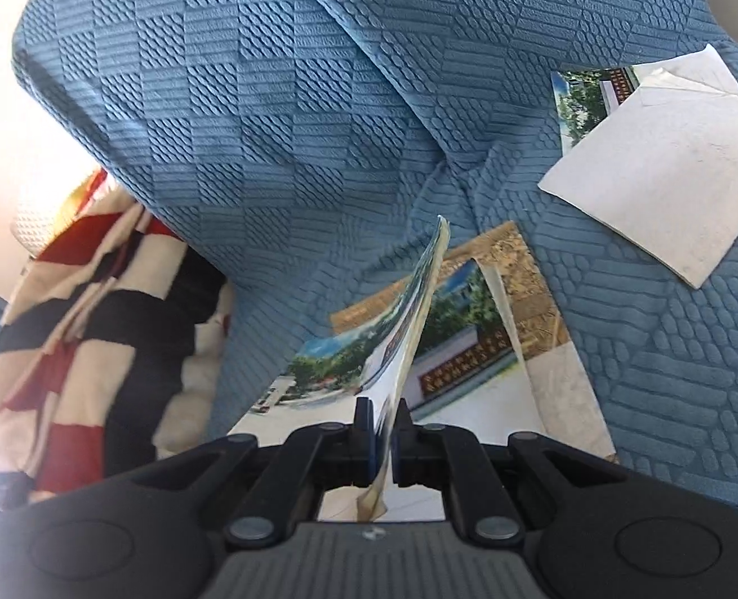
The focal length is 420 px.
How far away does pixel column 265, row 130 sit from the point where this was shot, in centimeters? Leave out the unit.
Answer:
43.6
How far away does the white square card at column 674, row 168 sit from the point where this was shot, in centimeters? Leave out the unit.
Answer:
25.7
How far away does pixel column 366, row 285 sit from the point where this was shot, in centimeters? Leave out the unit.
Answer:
42.7
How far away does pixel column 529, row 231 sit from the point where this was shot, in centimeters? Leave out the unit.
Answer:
33.1
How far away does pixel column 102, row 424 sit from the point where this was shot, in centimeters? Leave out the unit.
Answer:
39.6
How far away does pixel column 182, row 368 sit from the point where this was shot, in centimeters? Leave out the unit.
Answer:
51.7
